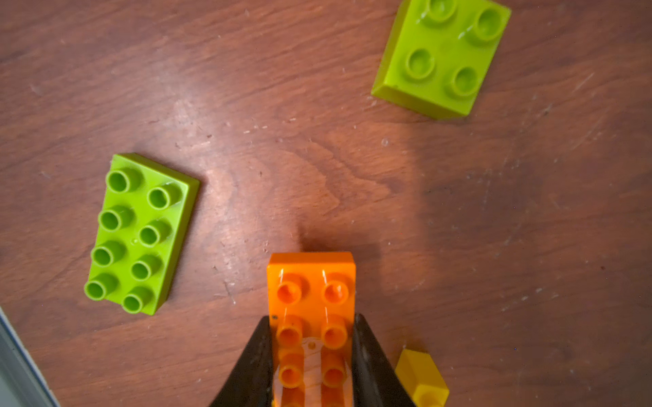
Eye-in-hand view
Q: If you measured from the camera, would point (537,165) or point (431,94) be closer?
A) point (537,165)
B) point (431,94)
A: B)
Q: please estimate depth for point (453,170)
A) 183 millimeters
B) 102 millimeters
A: B)
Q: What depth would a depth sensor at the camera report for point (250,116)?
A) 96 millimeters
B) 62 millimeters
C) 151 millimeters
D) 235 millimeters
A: A)
